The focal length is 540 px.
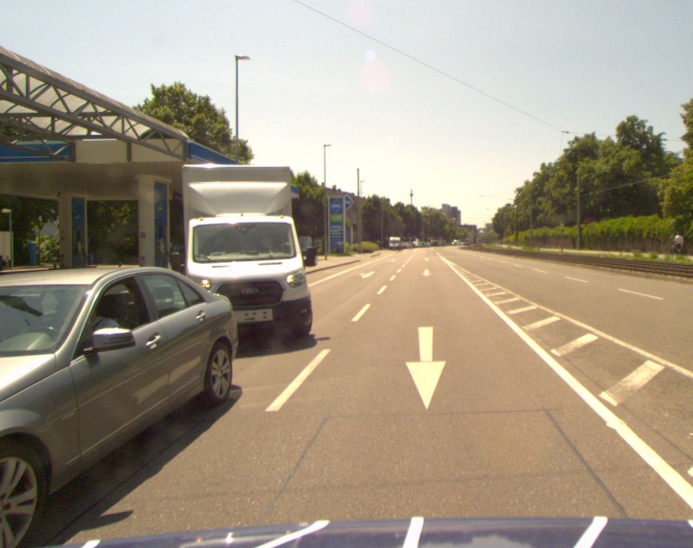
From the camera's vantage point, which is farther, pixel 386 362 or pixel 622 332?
pixel 622 332

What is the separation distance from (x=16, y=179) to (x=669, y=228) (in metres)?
44.6

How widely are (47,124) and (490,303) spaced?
1686 cm

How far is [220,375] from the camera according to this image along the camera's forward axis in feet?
18.9

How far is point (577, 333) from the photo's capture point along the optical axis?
8881mm

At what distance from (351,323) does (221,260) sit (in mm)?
2948

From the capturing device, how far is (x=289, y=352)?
29.3ft

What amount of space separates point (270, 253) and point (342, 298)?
6.85m

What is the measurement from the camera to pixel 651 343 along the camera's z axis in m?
7.82

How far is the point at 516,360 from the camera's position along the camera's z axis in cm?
724

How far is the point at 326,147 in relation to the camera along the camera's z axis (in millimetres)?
48125

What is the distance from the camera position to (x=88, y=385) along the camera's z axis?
374 centimetres

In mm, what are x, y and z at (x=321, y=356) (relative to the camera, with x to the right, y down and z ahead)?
(-311, 1229, 8322)

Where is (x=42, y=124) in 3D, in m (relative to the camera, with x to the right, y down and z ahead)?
(-10.41, -5.28, 20.35)

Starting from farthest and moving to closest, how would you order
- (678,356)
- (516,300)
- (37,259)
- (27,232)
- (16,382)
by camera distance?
(27,232) > (37,259) > (516,300) > (678,356) > (16,382)

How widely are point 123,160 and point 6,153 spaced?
4.46 metres

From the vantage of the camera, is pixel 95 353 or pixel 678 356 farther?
pixel 678 356

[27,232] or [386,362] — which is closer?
[386,362]

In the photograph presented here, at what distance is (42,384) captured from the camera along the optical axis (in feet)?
11.4

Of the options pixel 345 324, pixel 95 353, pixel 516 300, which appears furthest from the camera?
pixel 516 300

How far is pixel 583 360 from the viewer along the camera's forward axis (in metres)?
7.03

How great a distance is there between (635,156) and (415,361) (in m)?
64.4

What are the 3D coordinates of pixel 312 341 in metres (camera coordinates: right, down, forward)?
(-0.51, 1.18, 9.81)
